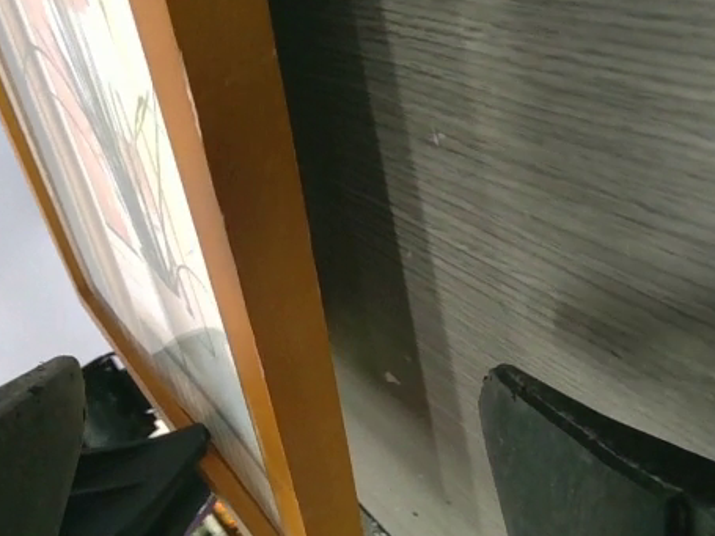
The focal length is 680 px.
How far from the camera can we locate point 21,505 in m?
0.107

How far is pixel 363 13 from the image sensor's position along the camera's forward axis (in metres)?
0.146

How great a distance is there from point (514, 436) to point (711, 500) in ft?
0.181

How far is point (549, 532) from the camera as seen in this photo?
0.363 feet

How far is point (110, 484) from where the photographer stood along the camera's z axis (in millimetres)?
319

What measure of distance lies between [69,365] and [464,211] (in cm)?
9.2

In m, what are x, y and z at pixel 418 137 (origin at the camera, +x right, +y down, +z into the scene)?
(0.013, -0.029, 0.156)

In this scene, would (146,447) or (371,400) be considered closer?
(371,400)

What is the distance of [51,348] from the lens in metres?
0.906

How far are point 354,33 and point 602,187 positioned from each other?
66mm

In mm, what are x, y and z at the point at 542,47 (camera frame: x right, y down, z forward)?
(29, -35, 114)

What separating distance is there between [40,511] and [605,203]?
0.113 m

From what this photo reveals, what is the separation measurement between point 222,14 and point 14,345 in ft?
2.929

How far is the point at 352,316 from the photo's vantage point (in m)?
0.256

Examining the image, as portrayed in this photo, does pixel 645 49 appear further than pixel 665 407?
No

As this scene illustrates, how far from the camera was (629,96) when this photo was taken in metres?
0.106

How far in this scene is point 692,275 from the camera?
0.115 metres

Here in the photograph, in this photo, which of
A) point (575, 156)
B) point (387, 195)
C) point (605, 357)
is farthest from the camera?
point (387, 195)

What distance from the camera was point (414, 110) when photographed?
0.499ft

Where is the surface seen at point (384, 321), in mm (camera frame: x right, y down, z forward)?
(8, 18, 233)

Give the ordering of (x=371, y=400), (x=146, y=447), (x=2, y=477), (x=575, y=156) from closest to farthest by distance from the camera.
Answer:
(x=2, y=477), (x=575, y=156), (x=371, y=400), (x=146, y=447)

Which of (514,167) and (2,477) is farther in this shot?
(514,167)

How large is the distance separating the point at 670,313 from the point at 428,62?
0.215ft
